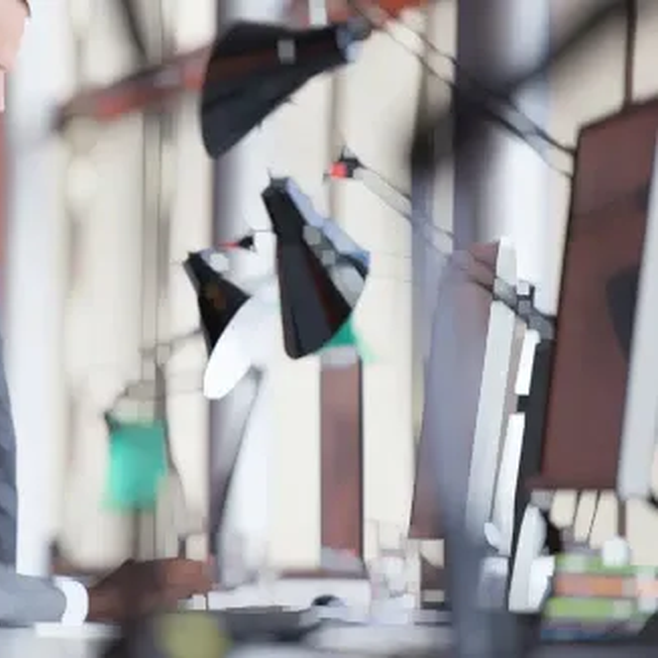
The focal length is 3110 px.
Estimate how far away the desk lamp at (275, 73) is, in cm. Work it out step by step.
Edges: (205, 148), (372, 25)
True size: about 26.7 cm
Size in pixels = sqrt((372 - 205)^2 + (148 - 25)^2) = 207 px
Depth = focal length * true size / size in pixels = 3110 * 26.7 / 207 = 401.1 cm
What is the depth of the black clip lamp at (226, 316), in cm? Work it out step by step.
Edges: (201, 249), (223, 397)
True size: about 19.2 cm
Size in pixels = sqrt((223 - 201)^2 + (397 - 249)^2) = 150 px
Depth = focal length * true size / size in pixels = 3110 * 19.2 / 150 = 398.1 cm
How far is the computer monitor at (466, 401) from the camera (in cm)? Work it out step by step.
Edges: (475, 245), (442, 538)
True size: about 37.1 cm
Size in pixels = sqrt((475 - 442)^2 + (538 - 245)^2) = 295 px
Depth = focal length * true size / size in pixels = 3110 * 37.1 / 295 = 391.1 cm
